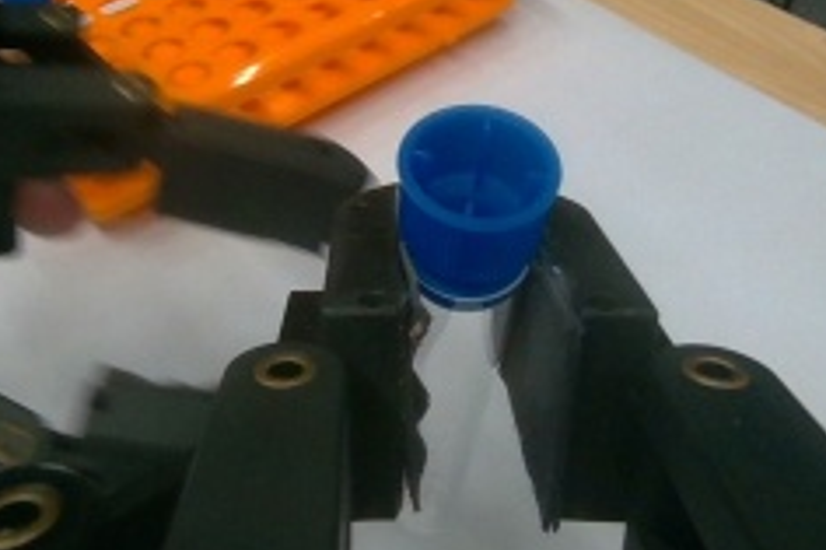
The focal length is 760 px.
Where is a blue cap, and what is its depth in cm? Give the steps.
Location: (477, 159)
Edge pixels: (479, 106), (479, 306)
Size in the image = 306 - 106 = 200 px
Physical size ≈ 2.3 cm
Distance = focal length · physical size / size in the image = 760 · 2.3 / 200 = 8.7 cm
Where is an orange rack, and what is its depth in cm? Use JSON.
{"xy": [281, 5], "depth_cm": 33.5}
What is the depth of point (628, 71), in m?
0.367
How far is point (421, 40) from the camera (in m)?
0.363
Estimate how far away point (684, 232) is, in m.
0.299
